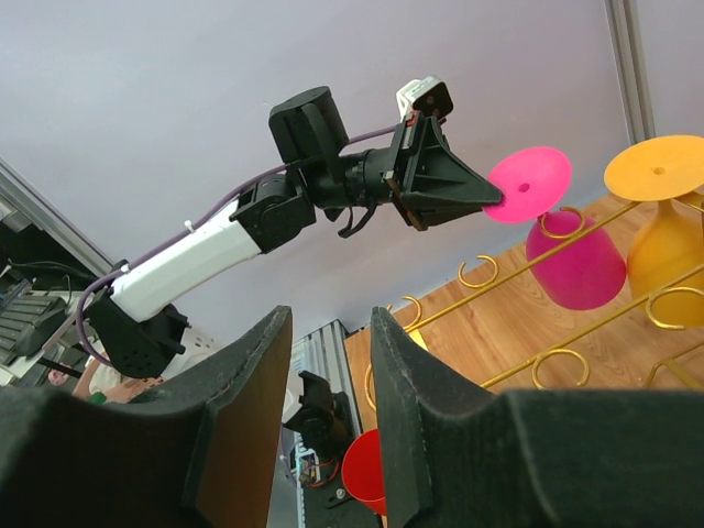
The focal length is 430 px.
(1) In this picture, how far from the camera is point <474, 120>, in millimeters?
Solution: 783 millimeters
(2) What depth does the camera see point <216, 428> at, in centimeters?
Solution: 6.4 centimeters
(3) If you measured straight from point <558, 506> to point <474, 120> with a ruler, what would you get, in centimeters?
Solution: 83.3 centimeters
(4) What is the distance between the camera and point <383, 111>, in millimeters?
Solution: 753 millimeters
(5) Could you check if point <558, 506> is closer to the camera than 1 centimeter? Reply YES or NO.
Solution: NO
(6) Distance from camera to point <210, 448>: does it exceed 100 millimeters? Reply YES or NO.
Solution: NO
